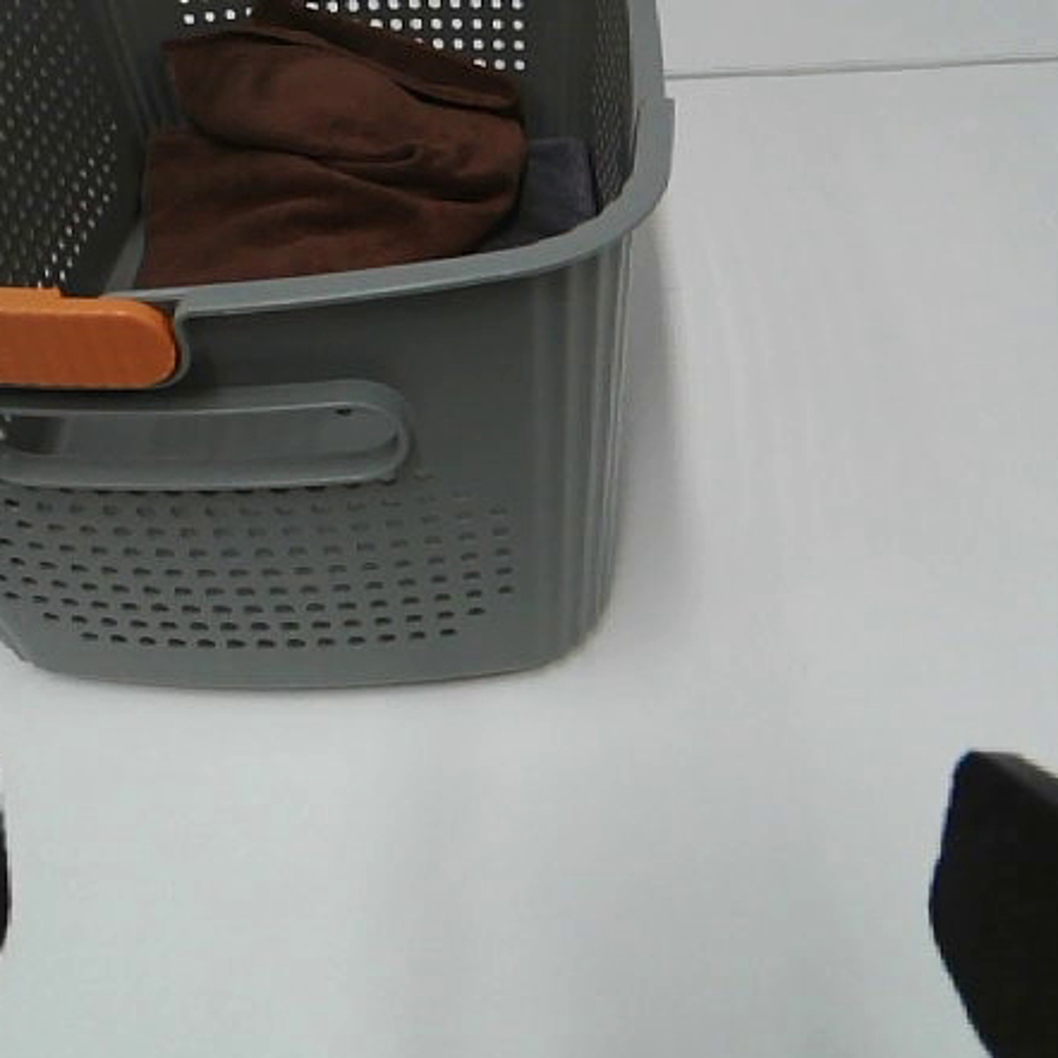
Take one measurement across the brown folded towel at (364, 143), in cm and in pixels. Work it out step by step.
True span: about 18.7 cm
Endpoints: (149, 143), (527, 143)
Span in the image = 527 - 149 = 378 px
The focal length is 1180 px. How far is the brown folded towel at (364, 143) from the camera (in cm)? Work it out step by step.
Depth = focal length * true span / span in the image = 1180 * 18.7 / 378 = 58.4 cm
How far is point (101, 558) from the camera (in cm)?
36.5
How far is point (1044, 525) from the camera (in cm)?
45.0
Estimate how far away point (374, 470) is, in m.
0.320
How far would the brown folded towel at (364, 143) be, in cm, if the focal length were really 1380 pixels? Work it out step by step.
Depth = focal length * true span / span in the image = 1380 * 18.7 / 378 = 68.3 cm
